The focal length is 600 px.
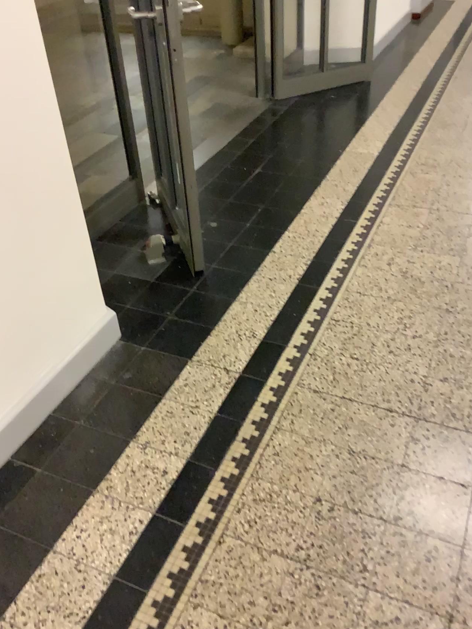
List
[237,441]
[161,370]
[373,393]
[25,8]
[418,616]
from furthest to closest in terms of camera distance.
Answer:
[161,370]
[373,393]
[237,441]
[25,8]
[418,616]

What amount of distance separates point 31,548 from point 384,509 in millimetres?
979

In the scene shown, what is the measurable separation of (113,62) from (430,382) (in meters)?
2.04

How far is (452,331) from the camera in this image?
88.9 inches

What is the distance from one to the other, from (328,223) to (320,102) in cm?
184

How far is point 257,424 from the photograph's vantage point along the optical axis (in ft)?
6.45

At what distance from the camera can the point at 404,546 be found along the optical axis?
1.59 metres

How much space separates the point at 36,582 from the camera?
1.57 metres

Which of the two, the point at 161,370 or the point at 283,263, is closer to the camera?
the point at 161,370

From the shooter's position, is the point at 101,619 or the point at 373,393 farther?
the point at 373,393

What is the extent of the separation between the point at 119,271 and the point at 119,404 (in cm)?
83

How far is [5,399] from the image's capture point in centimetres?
183

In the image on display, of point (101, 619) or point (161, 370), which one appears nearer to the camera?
point (101, 619)

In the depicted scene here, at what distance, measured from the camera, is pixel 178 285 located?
262cm

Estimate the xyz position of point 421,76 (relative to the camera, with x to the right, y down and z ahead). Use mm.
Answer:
(1471, -1885, 4724)

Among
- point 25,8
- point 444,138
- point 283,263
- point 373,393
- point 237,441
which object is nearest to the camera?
point 25,8

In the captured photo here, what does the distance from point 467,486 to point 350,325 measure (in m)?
0.79

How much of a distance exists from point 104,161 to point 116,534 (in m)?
2.64

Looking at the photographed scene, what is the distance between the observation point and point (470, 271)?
2.55 m

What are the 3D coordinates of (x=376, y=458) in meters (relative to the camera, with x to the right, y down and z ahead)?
(0.43, 0.44, 1.82)

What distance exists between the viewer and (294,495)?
68.5 inches

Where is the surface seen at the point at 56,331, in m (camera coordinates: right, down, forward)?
(-0.59, 0.05, 1.98)

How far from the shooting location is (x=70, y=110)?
15.1 feet
